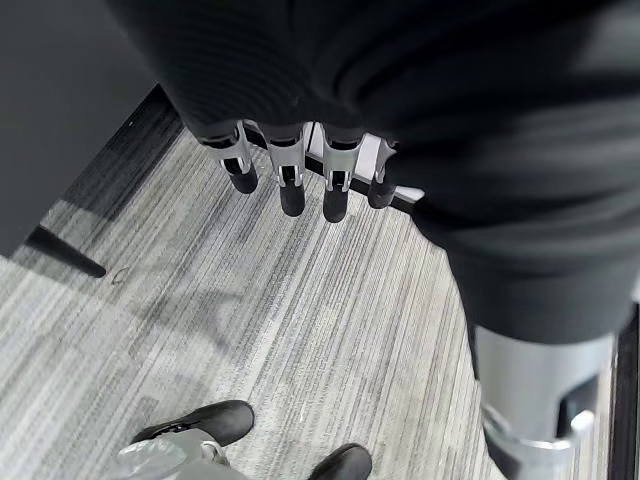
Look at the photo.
**Question:** Along the viewing direction, how far away is the surface at (448, 359)?
**Answer:** 64.8 cm

**Question:** What's the depth of the surface at (112, 301) in this frame?
**Answer:** 51.8 cm

**Question:** How much distance separates the camera from the surface at (587, 14)?
**Answer:** 3.9 cm

**Question:** Tell me the distance from the viewpoint to the surface at (330, 256).
**Answer:** 65.0 cm

**Question:** Give me the depth of the surface at (240, 442).
**Answer:** 51.0 cm

**Question:** Along the viewing direction, how far away is the surface at (150, 365)?
**Answer:** 50.6 cm

**Question:** What depth does the camera see the surface at (510, 365) at?
**Answer:** 7.3 cm

